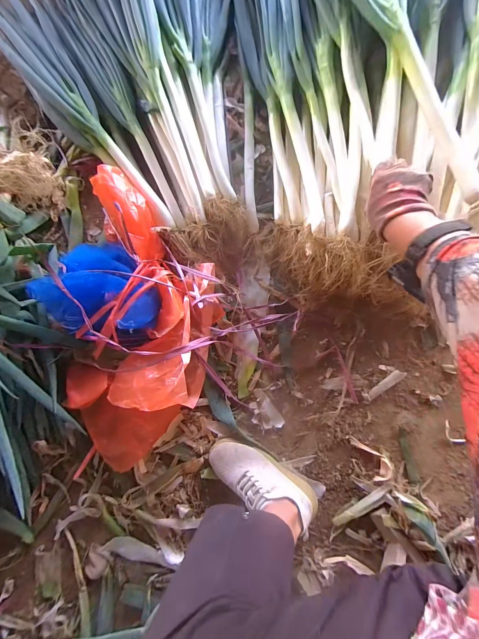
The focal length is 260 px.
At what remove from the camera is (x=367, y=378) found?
1.947ft

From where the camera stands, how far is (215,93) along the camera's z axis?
683mm

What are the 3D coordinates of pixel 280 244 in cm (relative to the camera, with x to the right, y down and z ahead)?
(9.6, -17.4, 60.6)

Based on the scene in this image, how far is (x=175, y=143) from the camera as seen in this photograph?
0.617m

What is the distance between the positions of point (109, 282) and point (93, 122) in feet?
1.413

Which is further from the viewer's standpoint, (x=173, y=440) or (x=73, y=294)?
(x=173, y=440)

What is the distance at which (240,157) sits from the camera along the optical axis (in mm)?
680

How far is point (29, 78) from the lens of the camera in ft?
2.180

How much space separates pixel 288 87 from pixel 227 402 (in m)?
0.718

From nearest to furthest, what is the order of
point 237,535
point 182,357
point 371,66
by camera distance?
point 237,535 → point 182,357 → point 371,66

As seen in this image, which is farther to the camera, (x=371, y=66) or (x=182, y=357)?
(x=371, y=66)

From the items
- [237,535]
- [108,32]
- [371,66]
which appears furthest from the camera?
[108,32]

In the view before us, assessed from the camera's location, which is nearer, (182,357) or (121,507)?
(182,357)

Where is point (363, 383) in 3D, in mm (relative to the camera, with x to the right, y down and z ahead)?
(284, 146, 592)

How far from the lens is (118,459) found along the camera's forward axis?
58.8cm

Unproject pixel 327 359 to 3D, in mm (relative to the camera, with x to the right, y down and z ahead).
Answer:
(205, 93, 600)

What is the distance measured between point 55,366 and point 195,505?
0.440 m

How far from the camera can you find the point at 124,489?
60.2cm

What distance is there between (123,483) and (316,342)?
0.557m

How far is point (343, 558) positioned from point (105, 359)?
26.74 inches

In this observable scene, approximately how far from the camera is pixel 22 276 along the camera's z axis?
2.092ft

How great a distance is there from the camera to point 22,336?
1.937 ft

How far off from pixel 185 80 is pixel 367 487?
3.432 feet
